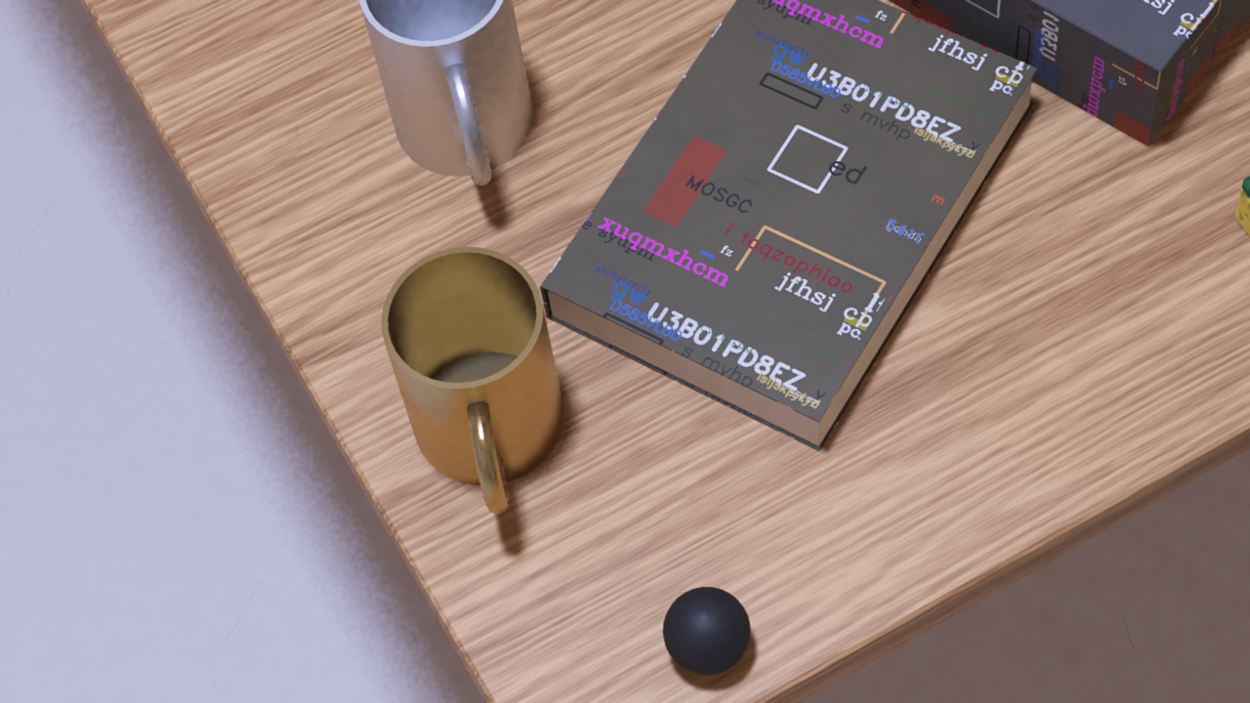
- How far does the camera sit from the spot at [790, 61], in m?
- Roughly 1.33 m.
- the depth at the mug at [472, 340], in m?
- Roughly 1.29 m.
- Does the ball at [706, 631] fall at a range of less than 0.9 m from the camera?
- No.
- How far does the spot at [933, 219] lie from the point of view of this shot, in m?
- Roughly 1.28 m.
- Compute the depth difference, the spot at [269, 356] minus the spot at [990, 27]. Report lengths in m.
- Roughly 0.71 m.
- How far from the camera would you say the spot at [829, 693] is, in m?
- Roughly 1.89 m.
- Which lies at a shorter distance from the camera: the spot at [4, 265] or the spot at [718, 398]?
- The spot at [718, 398].
